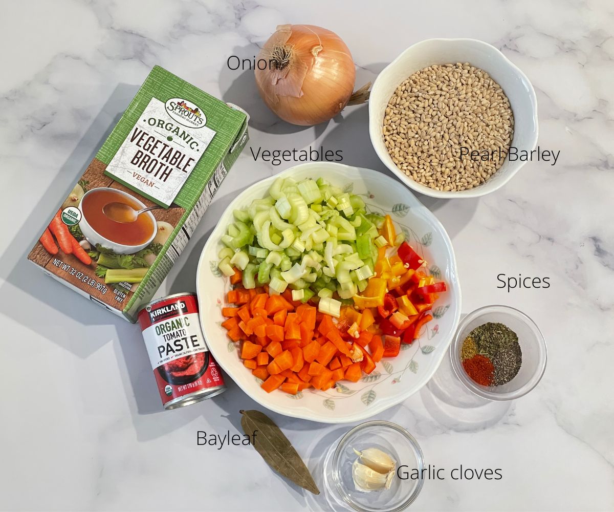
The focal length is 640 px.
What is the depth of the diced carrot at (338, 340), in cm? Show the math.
Edges: (330, 329), (349, 356)
Real size ≈ 2.9 cm
Apparent size = √((349 − 330)² + (356 − 329)²) = 33 px
Distance = focal length × real size ÷ apparent size = 640 × 2.9 ÷ 33 = 56.2 cm
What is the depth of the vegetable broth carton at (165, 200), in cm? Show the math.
Edges: (209, 94), (78, 292)
Real size ≈ 20.2 cm
Apparent size = √((209 − 78)² + (292 − 94)²) = 237 px
Distance = focal length × real size ÷ apparent size = 640 × 20.2 ÷ 237 = 54.5 cm
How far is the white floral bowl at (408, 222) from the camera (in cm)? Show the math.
Edges: (196, 292), (461, 293)
Real size ≈ 23.8 cm
Apparent size = √((461 − 196)² + (293 − 292)²) = 265 px
Distance = focal length × real size ÷ apparent size = 640 × 23.8 ÷ 265 = 57.5 cm
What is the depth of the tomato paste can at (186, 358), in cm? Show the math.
Edges: (164, 297), (196, 402)
Real size ≈ 9.4 cm
Apparent size = √((196 − 164)² + (402 − 297)²) = 110 px
Distance = focal length × real size ÷ apparent size = 640 × 9.4 ÷ 110 = 54.7 cm
